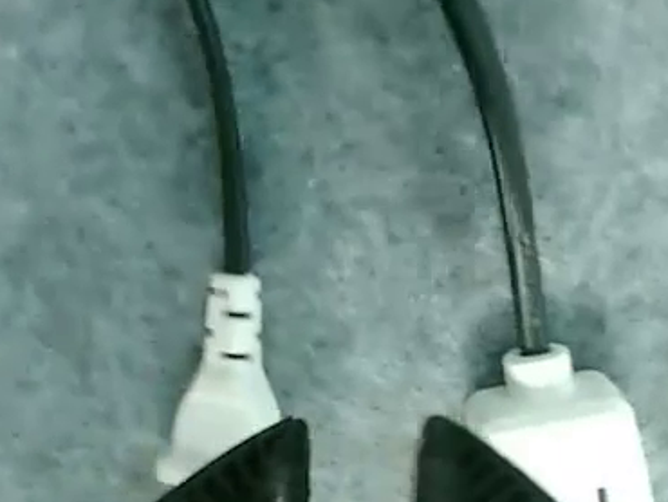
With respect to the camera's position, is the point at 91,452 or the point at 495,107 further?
the point at 91,452

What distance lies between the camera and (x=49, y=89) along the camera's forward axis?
140 millimetres

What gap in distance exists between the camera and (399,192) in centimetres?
14.2

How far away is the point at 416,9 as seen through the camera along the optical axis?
136 mm

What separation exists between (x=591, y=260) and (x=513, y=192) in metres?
0.026

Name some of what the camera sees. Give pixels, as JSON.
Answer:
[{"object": "socket cable", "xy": [482, 98]}]

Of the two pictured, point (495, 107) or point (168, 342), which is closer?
point (495, 107)

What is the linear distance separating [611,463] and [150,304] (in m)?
0.085

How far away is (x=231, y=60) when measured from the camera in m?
0.138

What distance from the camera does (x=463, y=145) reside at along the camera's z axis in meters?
0.140

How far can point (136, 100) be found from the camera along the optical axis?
140 millimetres

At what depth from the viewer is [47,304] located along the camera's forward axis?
5.83 inches

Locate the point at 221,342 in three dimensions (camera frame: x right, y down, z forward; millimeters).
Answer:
(-20, 17, 148)

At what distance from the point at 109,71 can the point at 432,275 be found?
0.065m

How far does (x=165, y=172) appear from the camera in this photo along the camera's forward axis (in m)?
0.143

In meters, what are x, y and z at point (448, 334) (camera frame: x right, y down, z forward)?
(0.021, 0.015, 0.148)

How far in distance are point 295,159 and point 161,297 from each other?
1.36 inches
